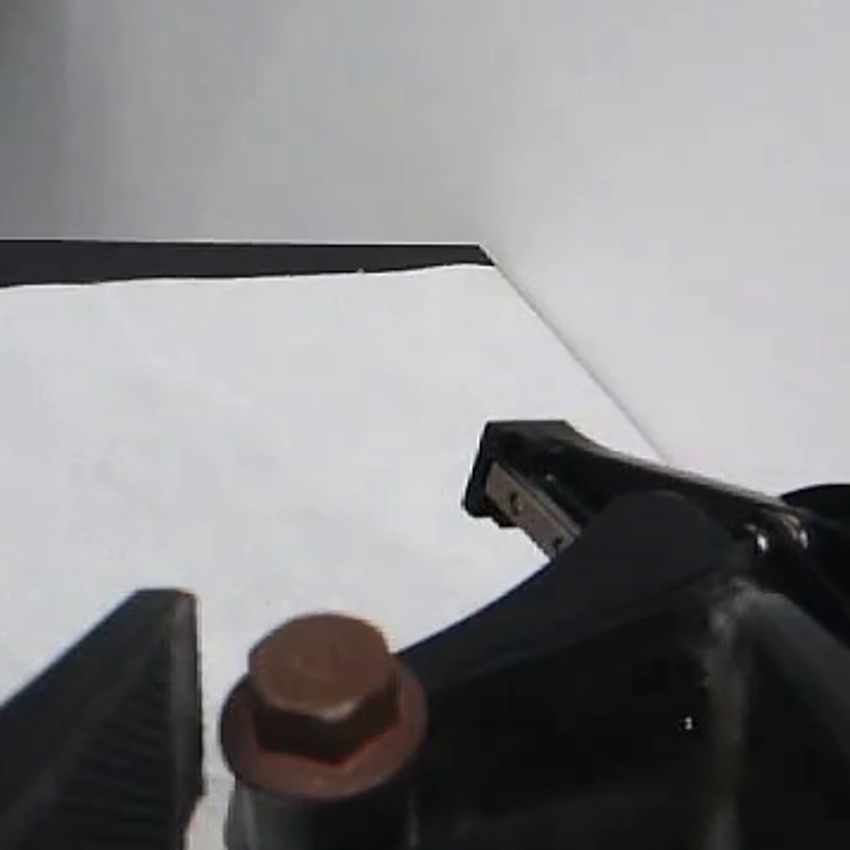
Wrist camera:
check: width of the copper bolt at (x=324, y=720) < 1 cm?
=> no
